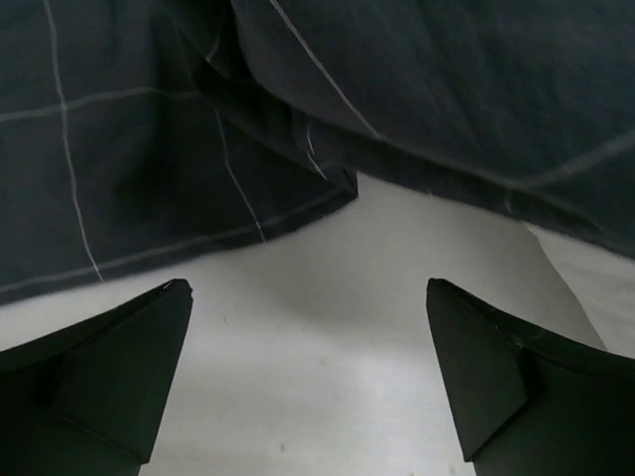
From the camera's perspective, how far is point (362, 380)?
223mm

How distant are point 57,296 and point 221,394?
0.101m

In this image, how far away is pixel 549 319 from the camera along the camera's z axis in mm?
242

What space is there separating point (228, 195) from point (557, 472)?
0.202 meters

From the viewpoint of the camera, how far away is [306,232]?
0.239 metres

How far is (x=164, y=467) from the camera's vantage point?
8.02 inches

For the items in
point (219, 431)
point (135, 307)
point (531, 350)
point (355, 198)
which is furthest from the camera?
point (355, 198)

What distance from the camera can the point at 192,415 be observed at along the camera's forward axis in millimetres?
210

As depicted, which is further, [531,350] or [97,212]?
[97,212]

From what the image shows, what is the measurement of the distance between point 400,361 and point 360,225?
0.266ft

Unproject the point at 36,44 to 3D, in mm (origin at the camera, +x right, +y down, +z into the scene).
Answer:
(-165, -113, 242)

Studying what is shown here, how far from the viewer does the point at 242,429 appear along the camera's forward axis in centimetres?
21.1

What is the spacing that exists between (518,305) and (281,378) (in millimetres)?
146

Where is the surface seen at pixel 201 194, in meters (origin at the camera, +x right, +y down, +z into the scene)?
(-0.066, -0.025, 0.236)

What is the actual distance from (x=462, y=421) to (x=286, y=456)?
0.127 meters

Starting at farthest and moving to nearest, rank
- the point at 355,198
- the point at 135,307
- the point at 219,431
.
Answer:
the point at 355,198 > the point at 219,431 > the point at 135,307

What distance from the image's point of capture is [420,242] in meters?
0.245

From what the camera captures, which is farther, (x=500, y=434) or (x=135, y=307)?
(x=135, y=307)

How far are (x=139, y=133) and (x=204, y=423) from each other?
6.41 inches

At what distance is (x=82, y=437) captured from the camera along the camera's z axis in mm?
86

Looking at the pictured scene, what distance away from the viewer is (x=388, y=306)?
0.768ft

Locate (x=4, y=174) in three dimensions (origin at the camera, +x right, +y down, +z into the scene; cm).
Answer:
(-16.9, -3.4, 22.2)
